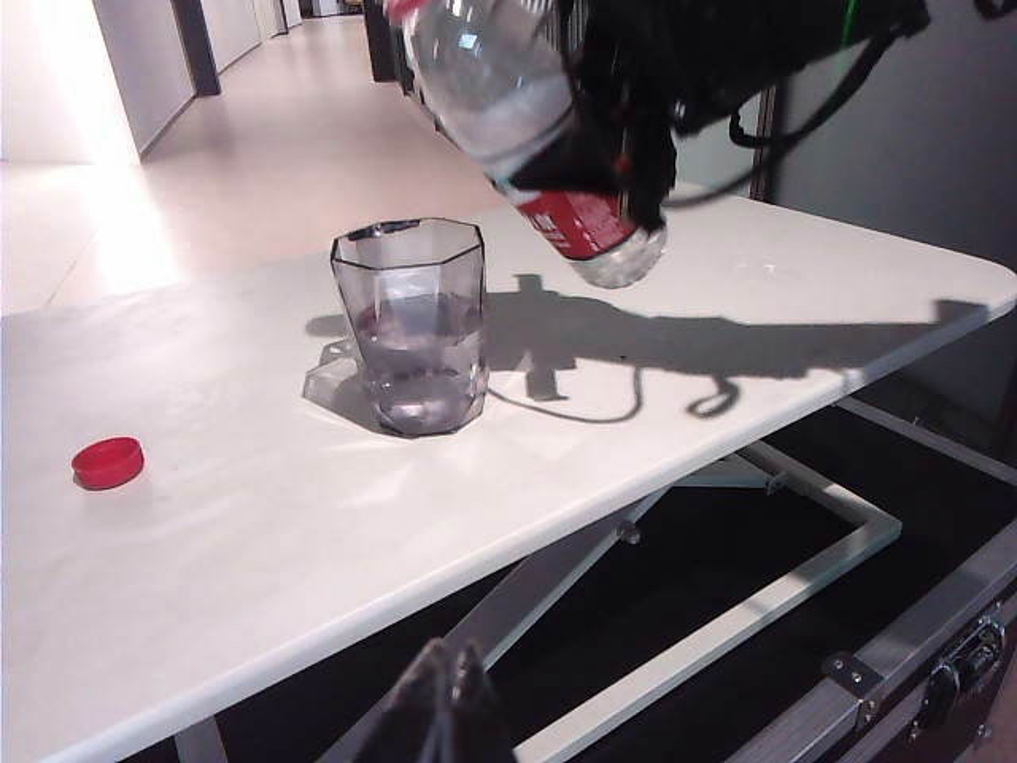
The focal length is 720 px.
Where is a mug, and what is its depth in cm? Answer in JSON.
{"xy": [410, 325], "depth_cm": 37.0}
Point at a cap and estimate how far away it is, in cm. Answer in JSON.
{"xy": [107, 463], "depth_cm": 37.6}
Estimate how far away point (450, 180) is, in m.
3.47
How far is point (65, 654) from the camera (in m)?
0.28
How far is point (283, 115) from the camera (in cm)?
470.8
